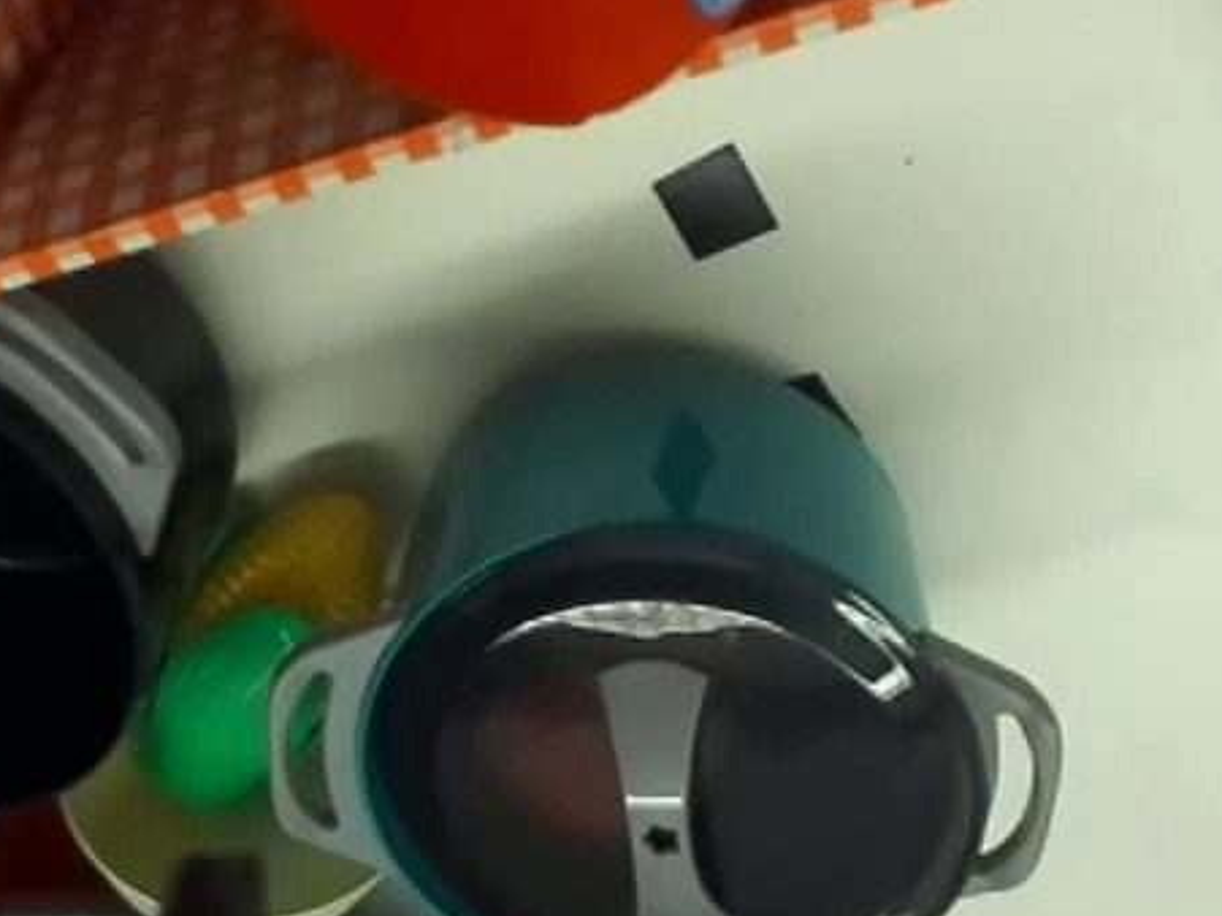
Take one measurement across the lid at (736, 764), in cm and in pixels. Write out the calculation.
True span: about 11.4 cm
Edges: (369, 764), (984, 764)
Span in the image = 984 - 369 = 615 px
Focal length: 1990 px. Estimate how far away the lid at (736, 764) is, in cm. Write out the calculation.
Depth = focal length * true span / span in the image = 1990 * 11.4 / 615 = 36.9 cm
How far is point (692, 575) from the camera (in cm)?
34.2
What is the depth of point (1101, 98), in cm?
37.6
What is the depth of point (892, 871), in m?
0.37
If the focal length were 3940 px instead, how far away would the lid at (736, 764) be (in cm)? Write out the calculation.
Depth = focal length * true span / span in the image = 3940 * 11.4 / 615 = 73.0 cm
